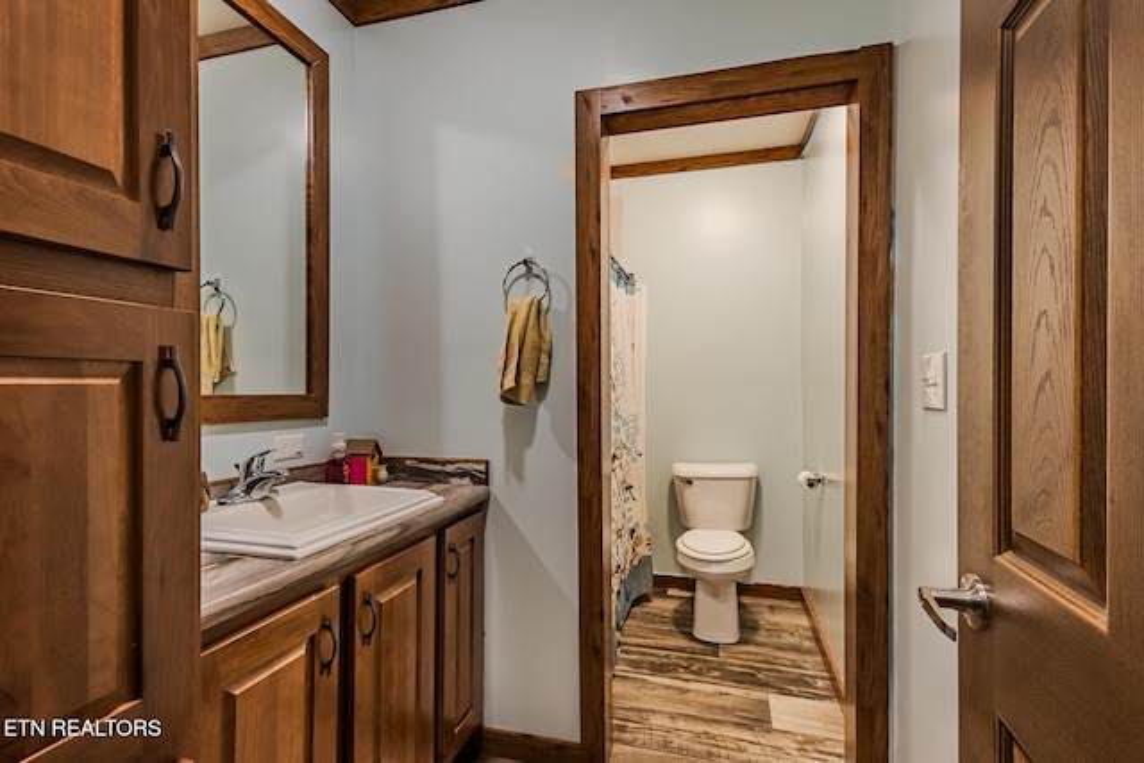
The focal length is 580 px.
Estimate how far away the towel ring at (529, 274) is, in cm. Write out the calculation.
Edges: (511, 264), (549, 308)
Actual size ~ 18.9 cm
Apparent size = sqrt((549 - 511)**2 + (308 - 264)**2) = 58 px
Depth = focal length * actual size / apparent size = 580 * 18.9 / 58 = 189.0 cm
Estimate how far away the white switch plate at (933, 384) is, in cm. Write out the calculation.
Edges: (933, 352), (934, 410)
Actual size ~ 12.7 cm
Apparent size = sqrt((934 - 933)**2 + (410 - 352)**2) = 58 px
Depth = focal length * actual size / apparent size = 580 * 12.7 / 58 = 127.0 cm
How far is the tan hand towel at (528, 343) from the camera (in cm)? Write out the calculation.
Edges: (533, 295), (522, 405)
Actual size ~ 34.4 cm
Apparent size = sqrt((533 - 522)**2 + (405 - 295)**2) = 111 px
Depth = focal length * actual size / apparent size = 580 * 34.4 / 111 = 179.7 cm
